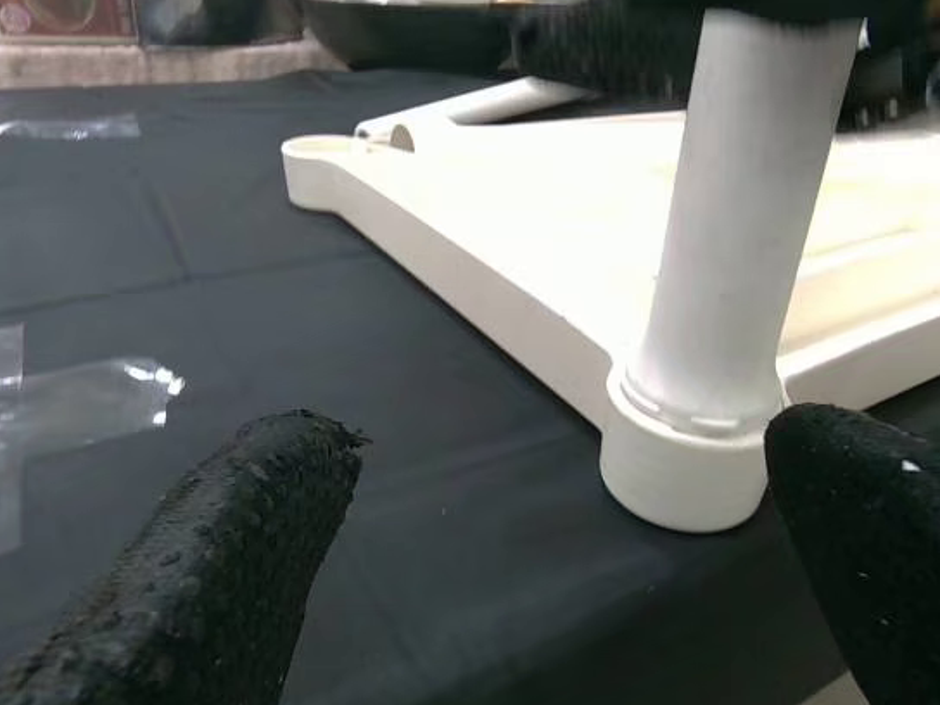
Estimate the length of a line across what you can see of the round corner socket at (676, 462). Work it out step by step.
Real size: about 5.0 cm
Endpoints: (604, 431), (760, 500)
Apparent size = sqrt((760 - 604)^2 + (500 - 431)^2) = 171 px
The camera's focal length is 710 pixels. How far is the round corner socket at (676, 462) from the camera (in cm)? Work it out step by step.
Depth = focal length * real size / apparent size = 710 * 5.0 / 171 = 20.8 cm
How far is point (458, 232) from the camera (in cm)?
31.1
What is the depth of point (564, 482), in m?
0.230
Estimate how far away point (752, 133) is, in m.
0.157
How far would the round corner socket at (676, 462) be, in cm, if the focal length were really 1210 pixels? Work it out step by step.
Depth = focal length * real size / apparent size = 1210 * 5.0 / 171 = 35.4 cm
